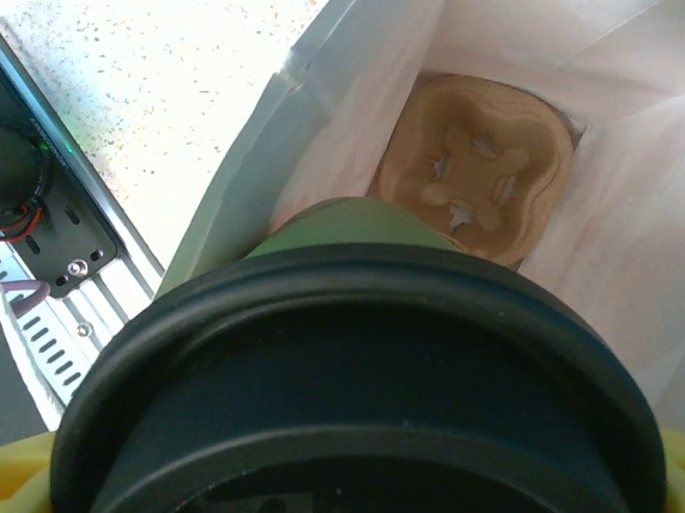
Between pixel 141,160 and pixel 5,480, the one closer to the camera is pixel 5,480.
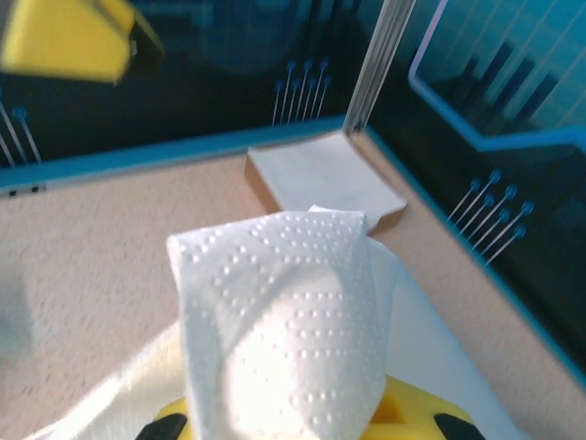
Between pixel 52,104 and pixel 346,94, the one closer to the camera is pixel 52,104.
